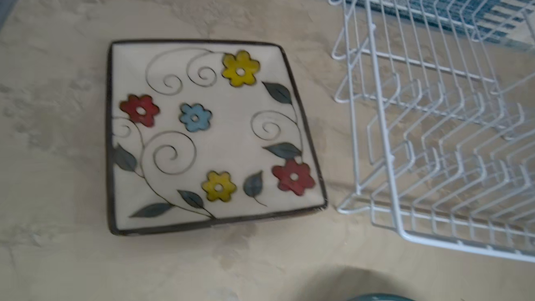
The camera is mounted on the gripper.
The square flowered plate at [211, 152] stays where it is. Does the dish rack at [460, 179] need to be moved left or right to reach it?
left

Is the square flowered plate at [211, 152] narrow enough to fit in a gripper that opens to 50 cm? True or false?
true

